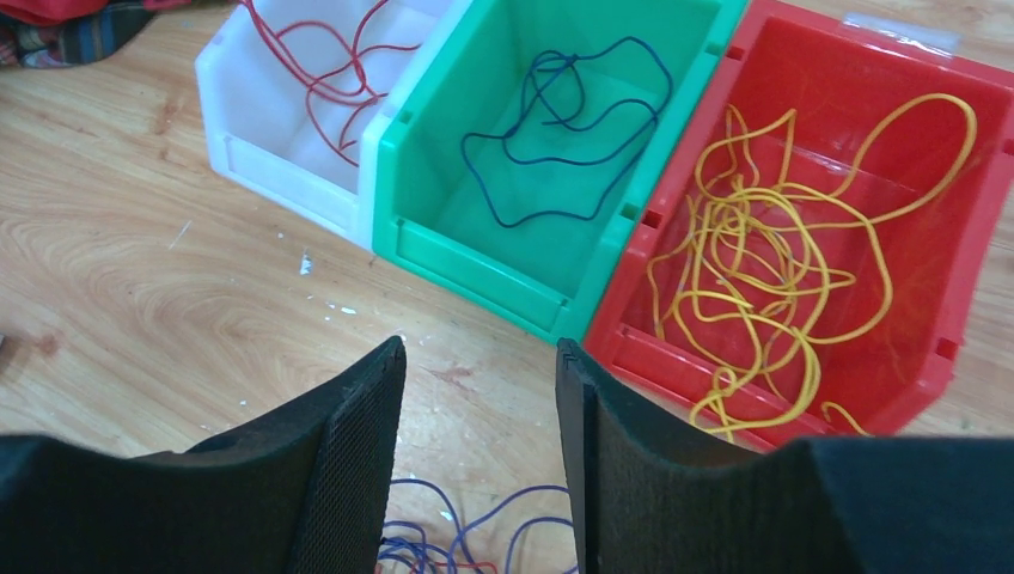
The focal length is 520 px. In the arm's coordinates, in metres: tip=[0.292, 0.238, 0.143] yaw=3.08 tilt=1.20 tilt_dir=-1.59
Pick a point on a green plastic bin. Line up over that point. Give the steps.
Green plastic bin: pixel (480, 66)
Going straight down, the gripper lands at: (523, 401)
Offset right in the image ≈ -0.014 m
Offset up in the image ≈ 0.163 m
Image right, in the arm's axes = (cos(yaw), sin(yaw)) = (cos(3.08), sin(3.08)) = (-0.998, 0.062)
Image up, in the arm's axes = (-sin(yaw), cos(yaw)) = (-0.062, -0.998)
Move = offset right * image right + offset up * image up = -0.014 * (-0.998, 0.062) + 0.163 * (-0.062, -0.998) = (0.004, -0.164) m
Goal = tip + move = (0.292, 0.238) + (0.004, -0.164) = (0.296, 0.074) m
Length of the move = sqrt(0.004^2 + (-0.164)^2) = 0.164 m
Lined up before the move (within 0.02 m)? 0.164 >= 0.02, so no
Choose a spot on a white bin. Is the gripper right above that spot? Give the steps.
White bin: pixel (240, 102)
Going straight down, the gripper lands at: (523, 401)
Offset right in the image ≈ -0.153 m
Offset up in the image ≈ 0.163 m
Image right, in the arm's axes = (cos(yaw), sin(yaw)) = (cos(3.08), sin(3.08)) = (-0.998, 0.062)
Image up, in the arm's axes = (-sin(yaw), cos(yaw)) = (-0.062, -0.998)
Move = offset right * image right + offset up * image up = -0.153 * (-0.998, 0.062) + 0.163 * (-0.062, -0.998) = (0.143, -0.172) m
Goal = tip + move = (0.292, 0.238) + (0.143, -0.172) = (0.435, 0.066) m
Length of the move = sqrt(0.143^2 + (-0.172)^2) = 0.224 m
Lined up (within 0.02 m)? 0.224 >= 0.02, so no
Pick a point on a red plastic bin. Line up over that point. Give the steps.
Red plastic bin: pixel (829, 71)
Going straight down, the gripper lands at: (523, 401)
Offset right in the image ≈ 0.152 m
Offset up in the image ≈ 0.141 m
Image right, in the arm's axes = (cos(yaw), sin(yaw)) = (cos(3.08), sin(3.08)) = (-0.998, 0.062)
Image up, in the arm's axes = (-sin(yaw), cos(yaw)) = (-0.062, -0.998)
Move = offset right * image right + offset up * image up = 0.152 * (-0.998, 0.062) + 0.141 * (-0.062, -0.998) = (-0.160, -0.131) m
Goal = tip + move = (0.292, 0.238) + (-0.160, -0.131) = (0.132, 0.107) m
Length of the move = sqrt((-0.160)^2 + (-0.131)^2) = 0.207 m
Lined up before the move (within 0.02 m)? 0.207 >= 0.02, so no
